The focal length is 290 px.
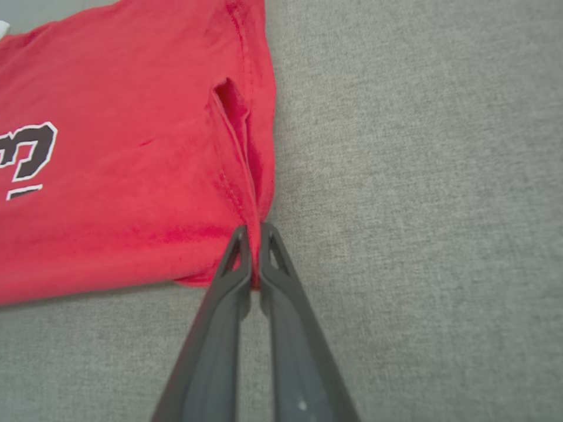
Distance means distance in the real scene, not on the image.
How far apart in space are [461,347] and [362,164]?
7.6cm

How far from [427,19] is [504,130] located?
77 mm

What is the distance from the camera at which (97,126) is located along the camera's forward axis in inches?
6.31

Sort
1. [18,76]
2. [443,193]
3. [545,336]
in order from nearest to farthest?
[545,336]
[443,193]
[18,76]

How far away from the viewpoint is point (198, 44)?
0.567 feet

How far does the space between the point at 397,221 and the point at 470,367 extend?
0.174 feet

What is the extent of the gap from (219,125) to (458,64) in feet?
0.381

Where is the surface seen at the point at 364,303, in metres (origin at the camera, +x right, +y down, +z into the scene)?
(0.030, 0.035, 0.112)

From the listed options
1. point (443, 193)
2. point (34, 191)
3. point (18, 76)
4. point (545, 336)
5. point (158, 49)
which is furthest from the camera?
point (18, 76)

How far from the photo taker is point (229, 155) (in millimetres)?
121

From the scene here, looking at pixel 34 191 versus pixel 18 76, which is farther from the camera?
pixel 18 76

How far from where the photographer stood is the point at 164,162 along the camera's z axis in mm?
137

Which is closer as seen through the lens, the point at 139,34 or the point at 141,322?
the point at 141,322

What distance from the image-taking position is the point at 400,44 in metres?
0.155

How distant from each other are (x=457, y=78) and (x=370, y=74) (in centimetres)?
3.8

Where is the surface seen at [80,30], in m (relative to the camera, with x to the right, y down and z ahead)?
(-0.158, -0.144, 0.206)

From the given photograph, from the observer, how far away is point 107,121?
16.1 cm

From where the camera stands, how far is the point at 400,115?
0.453ft

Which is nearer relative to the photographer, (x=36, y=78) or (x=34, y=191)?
(x=34, y=191)

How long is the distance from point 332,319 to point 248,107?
100 millimetres

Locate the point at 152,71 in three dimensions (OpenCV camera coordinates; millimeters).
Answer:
(-80, -88, 171)

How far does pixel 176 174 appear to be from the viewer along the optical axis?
13.3cm

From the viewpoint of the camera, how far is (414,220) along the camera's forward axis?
0.119 m
